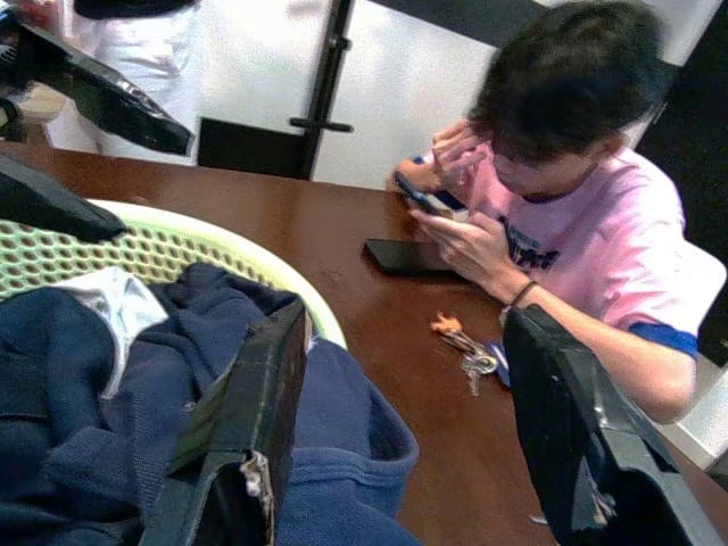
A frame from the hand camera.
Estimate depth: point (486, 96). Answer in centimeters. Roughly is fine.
54 cm.
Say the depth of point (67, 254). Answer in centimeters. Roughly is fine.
34 cm.
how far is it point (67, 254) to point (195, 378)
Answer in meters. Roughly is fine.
0.18 m.
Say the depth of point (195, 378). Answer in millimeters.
238 mm.
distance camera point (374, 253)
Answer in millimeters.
594 mm.
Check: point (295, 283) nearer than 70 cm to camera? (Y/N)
Y.
